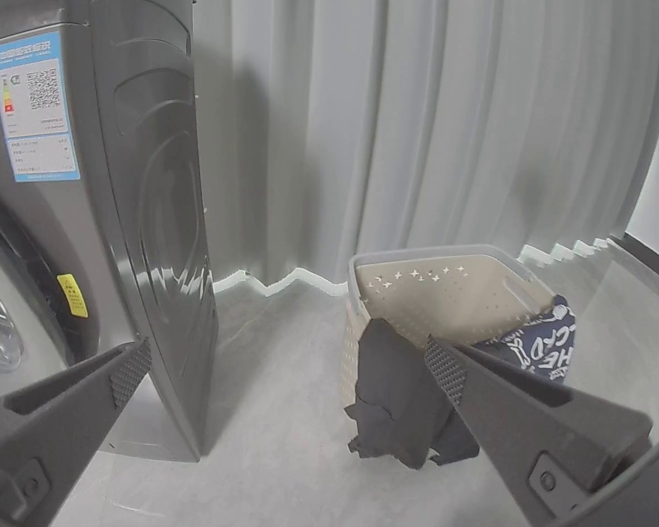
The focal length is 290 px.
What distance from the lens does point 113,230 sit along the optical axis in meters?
0.207

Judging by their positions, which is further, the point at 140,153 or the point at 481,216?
the point at 481,216

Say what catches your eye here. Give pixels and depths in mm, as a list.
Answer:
- washing machine (24,158): 138 mm

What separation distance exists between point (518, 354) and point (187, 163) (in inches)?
24.33

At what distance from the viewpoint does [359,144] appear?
2.401 ft

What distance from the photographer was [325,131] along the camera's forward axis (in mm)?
749

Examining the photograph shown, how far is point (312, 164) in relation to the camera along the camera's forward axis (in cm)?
81.5

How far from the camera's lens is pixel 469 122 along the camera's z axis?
785 mm

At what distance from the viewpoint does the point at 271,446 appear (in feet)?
1.917

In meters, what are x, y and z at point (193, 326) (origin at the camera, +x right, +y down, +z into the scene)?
(-0.243, 0.123, 0.508)

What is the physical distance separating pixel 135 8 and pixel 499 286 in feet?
2.610

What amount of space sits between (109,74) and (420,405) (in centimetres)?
51.1

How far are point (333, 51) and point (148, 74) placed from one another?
551 mm

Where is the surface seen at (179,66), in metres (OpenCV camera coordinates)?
(-0.222, -0.291, 0.335)

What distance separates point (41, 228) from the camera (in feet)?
0.575

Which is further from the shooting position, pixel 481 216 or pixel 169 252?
pixel 481 216

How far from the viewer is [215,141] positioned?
66.7 cm

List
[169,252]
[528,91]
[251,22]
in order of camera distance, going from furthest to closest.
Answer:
[528,91], [251,22], [169,252]
